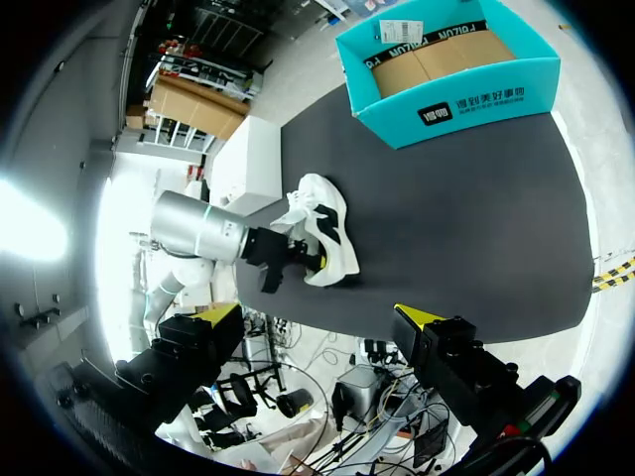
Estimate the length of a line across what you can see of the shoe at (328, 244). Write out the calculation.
Real size ~ 23.4 cm
Endpoints: (294, 191), (347, 275)
Apparent size = sqrt((347 - 294)**2 + (275 - 191)**2) = 99 px
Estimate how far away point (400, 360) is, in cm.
96.0
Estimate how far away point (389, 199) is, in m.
0.423
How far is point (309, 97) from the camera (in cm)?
190.1
